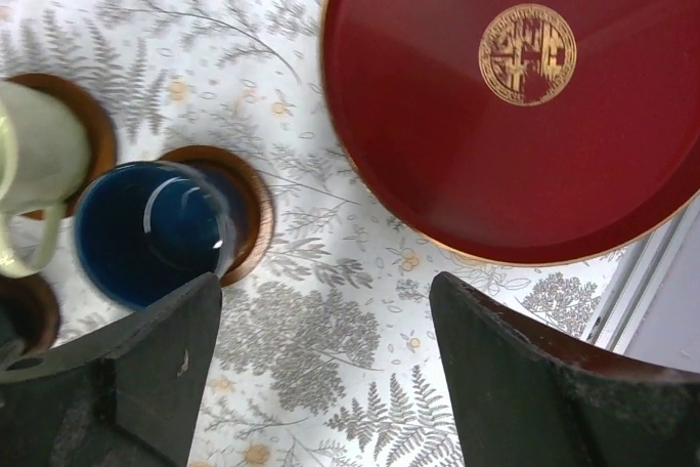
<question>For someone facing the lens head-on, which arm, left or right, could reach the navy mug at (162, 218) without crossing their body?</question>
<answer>right</answer>
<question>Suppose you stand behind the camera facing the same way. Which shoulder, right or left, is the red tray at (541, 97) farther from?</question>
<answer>left</answer>
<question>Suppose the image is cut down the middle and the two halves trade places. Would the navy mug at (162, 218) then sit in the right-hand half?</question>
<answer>yes</answer>
